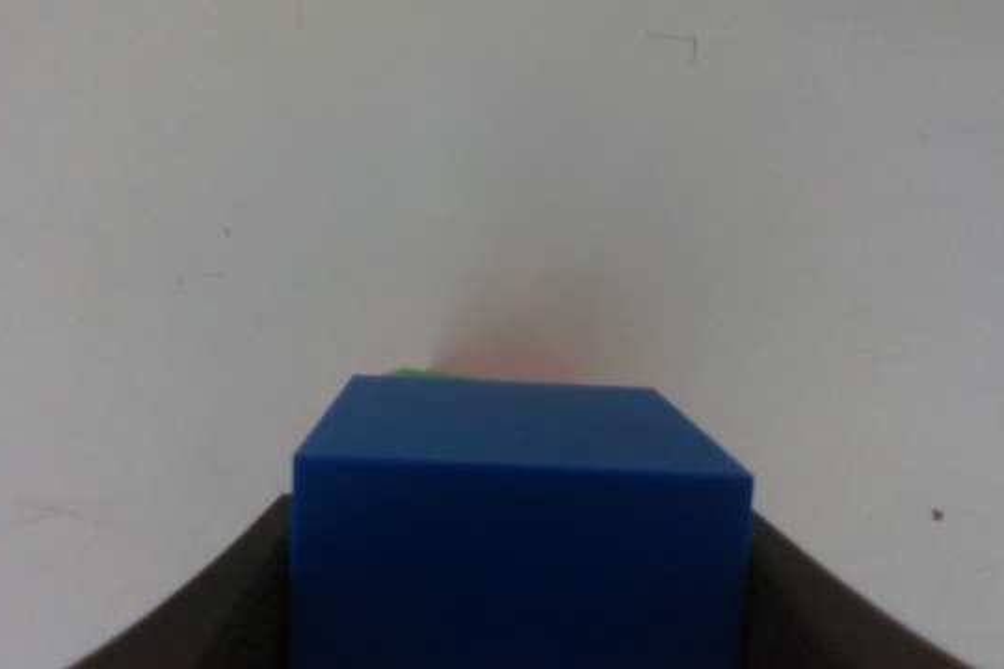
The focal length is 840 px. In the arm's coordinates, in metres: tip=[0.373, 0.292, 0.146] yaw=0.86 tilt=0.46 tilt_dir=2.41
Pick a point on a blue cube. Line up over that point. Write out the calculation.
Blue cube: pixel (521, 521)
Going straight down, the gripper lands at: (495, 565)
Offset right in the image ≈ 0.002 m
Offset up in the image ≈ 0.008 m
Image right, in the arm's axes = (cos(yaw), sin(yaw)) = (cos(0.86), sin(0.86)) = (0.652, 0.758)
Image up, in the arm's axes = (-sin(yaw), cos(yaw)) = (-0.758, 0.652)
Move = offset right · image right + offset up · image up = 0.002 · (0.652, 0.758) + 0.008 · (-0.758, 0.652) = (-0.005, 0.007) m
Goal = tip + move = (0.373, 0.292) + (-0.005, 0.007) = (0.368, 0.299) m
Distance to move = √((-0.005)² + 0.007²) = 0.009 m
Lined up already (within 0.02 m)? 0.009 < 0.02, so yes
